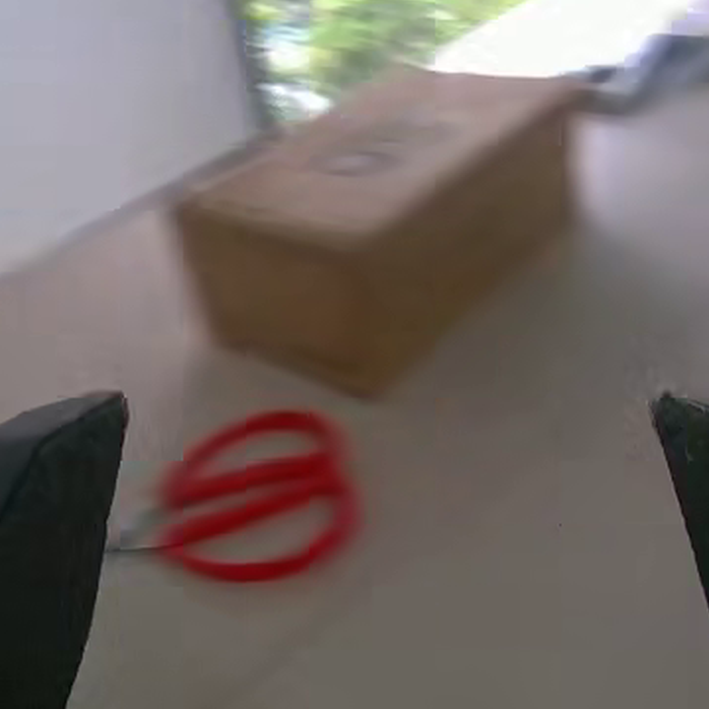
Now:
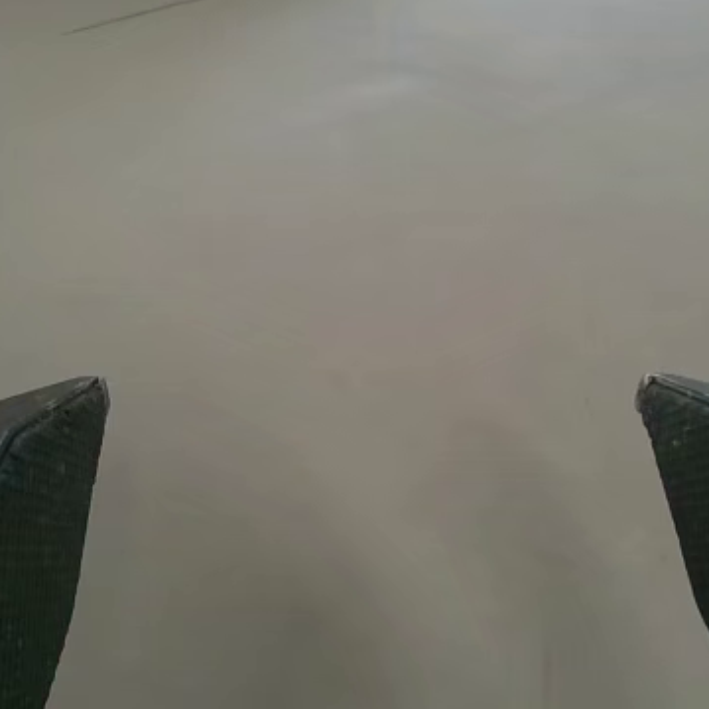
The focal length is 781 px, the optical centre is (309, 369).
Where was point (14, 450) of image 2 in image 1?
on the gripper
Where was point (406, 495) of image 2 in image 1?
out of view
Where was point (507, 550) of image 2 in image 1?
out of view
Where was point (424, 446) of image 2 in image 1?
out of view
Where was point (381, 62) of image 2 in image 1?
out of view
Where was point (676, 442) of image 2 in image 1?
on the gripper
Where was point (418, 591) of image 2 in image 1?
out of view
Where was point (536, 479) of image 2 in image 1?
out of view
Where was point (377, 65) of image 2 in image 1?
out of view
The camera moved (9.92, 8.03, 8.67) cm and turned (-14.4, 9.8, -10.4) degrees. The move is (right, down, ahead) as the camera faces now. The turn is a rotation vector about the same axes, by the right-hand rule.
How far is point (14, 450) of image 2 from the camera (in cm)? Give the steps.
Same point in image 1: it moves with the camera, so can't triangulate
Depth by eye ≈ 7.3 cm
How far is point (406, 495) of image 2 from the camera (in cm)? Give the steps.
Same point in image 1: out of view, so can't triangulate
Depth by eye ≈ 13.1 cm
